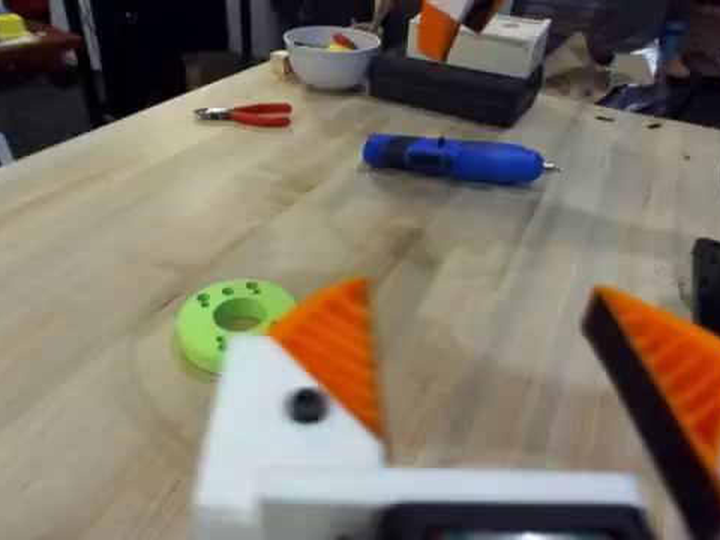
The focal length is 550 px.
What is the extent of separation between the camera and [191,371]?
37.6 centimetres

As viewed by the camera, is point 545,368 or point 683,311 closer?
point 545,368

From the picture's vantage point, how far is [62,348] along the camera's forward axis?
385 millimetres

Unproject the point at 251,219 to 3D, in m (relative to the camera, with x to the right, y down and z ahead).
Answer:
(-0.109, -0.050, 0.544)

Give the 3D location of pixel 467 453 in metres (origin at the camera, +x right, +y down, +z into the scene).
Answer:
(0.066, 0.113, 0.337)

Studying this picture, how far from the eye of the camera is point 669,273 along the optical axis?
51.4 cm

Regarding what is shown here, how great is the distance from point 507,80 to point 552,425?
56.5 centimetres

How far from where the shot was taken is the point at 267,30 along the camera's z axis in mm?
2587

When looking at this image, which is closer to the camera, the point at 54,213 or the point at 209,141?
the point at 54,213

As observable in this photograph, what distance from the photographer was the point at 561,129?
2.614 ft

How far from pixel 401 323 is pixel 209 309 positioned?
14.8cm

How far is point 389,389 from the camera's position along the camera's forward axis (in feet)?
1.235

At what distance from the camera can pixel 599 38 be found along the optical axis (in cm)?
141.3

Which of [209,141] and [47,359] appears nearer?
[47,359]

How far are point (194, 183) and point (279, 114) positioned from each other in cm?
22.4

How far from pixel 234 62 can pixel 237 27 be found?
1.298 ft

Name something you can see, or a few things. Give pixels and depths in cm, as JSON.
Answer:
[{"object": "blue screwdriver", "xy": [452, 156], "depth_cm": 61.9}, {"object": "white bowl", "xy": [332, 53], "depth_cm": 80.0}, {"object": "bright green disc", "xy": [236, 318], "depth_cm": 41.5}]

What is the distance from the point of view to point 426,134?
0.750 meters
